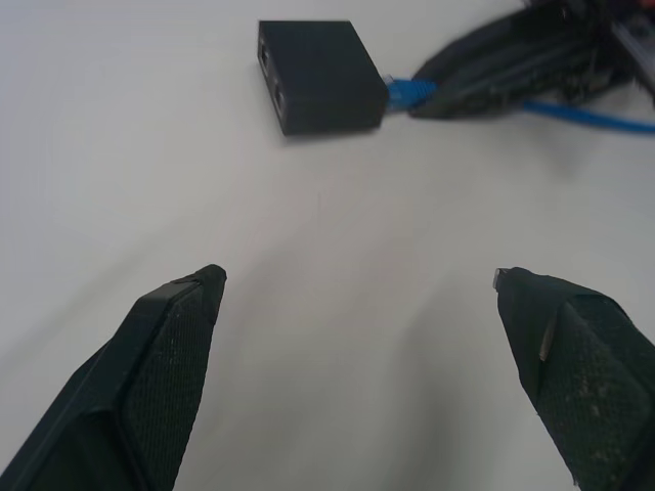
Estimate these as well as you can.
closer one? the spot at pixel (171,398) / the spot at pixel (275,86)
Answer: The spot at pixel (171,398).
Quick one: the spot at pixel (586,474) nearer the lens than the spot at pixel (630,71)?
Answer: Yes.
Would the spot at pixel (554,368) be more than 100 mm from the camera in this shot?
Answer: No.
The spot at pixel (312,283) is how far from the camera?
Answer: Around 143 mm.
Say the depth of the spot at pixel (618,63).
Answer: Around 163 mm.
